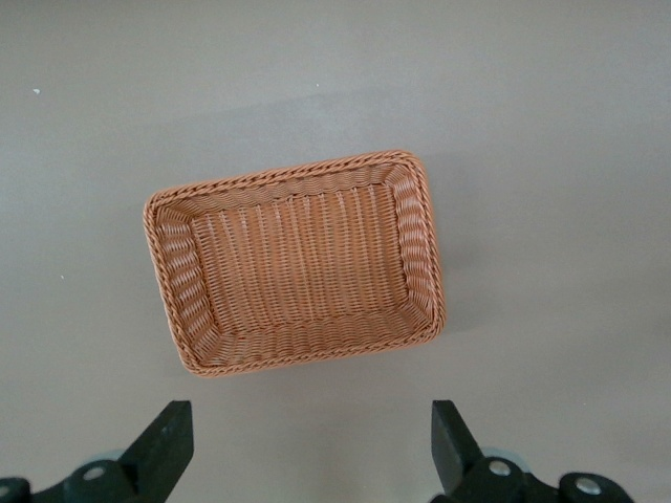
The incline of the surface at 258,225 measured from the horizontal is 0 deg.
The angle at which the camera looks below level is 82 deg.
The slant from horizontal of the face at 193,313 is 68 deg.
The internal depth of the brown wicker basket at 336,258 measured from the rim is 0.059m.
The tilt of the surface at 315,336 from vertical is 23 deg.
